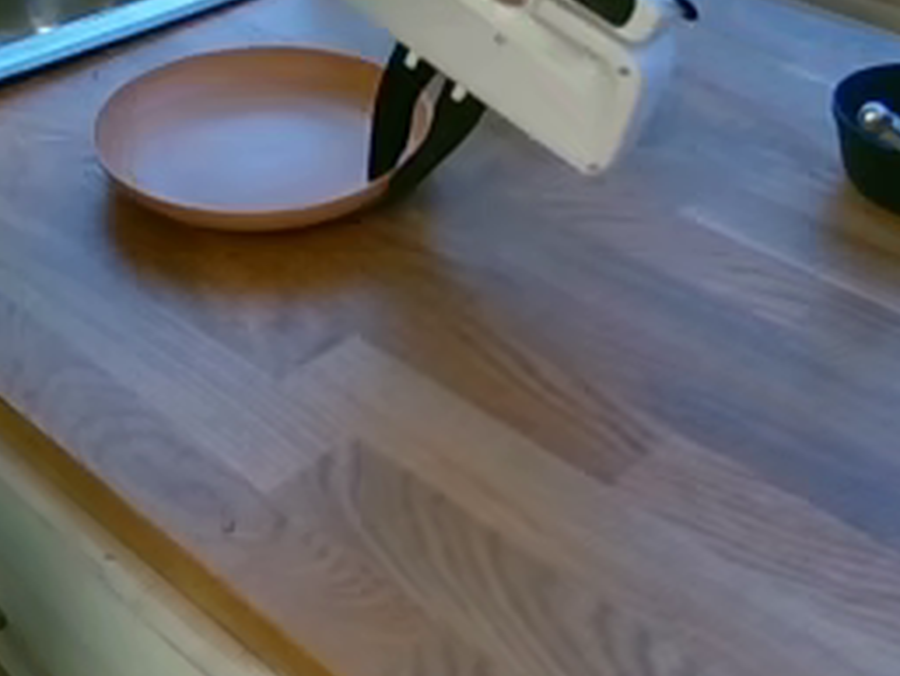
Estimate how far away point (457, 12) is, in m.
0.650
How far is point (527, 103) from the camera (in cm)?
64.8
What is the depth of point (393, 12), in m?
0.670
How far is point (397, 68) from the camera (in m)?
0.691
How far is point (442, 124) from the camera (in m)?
0.689
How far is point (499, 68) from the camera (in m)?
0.649
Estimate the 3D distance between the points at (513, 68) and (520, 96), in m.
0.014
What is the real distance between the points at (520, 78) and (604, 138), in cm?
4.9
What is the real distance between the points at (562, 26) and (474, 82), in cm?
5.8
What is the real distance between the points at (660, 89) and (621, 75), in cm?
2.2
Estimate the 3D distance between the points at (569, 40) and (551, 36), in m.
0.009
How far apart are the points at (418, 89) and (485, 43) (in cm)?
5.3
